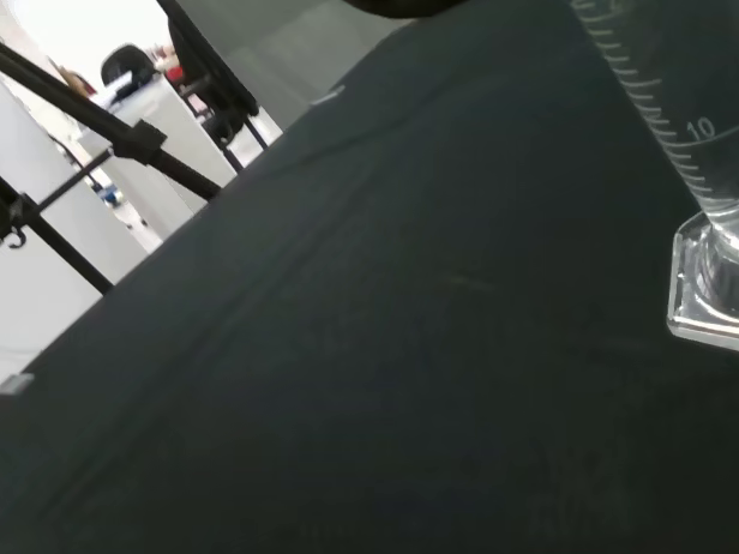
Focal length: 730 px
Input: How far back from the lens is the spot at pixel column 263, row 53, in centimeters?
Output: 210.4 cm
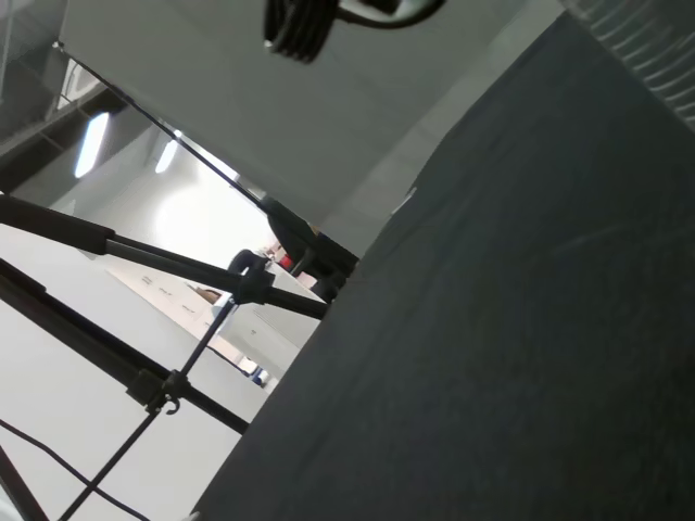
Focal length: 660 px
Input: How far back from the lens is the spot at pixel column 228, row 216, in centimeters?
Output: 695.8 cm
